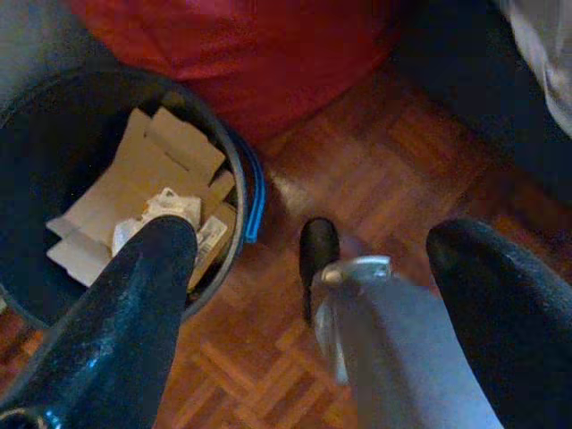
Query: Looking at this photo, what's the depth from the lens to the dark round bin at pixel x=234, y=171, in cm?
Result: approx. 36.1 cm
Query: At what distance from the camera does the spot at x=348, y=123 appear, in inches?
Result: approx. 24.6 in
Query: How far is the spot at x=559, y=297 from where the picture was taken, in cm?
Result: approx. 6.3 cm
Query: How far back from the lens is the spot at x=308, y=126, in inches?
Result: approx. 24.8 in
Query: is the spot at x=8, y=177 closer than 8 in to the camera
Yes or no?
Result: no
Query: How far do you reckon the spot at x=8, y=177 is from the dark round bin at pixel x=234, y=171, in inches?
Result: approx. 10.6 in
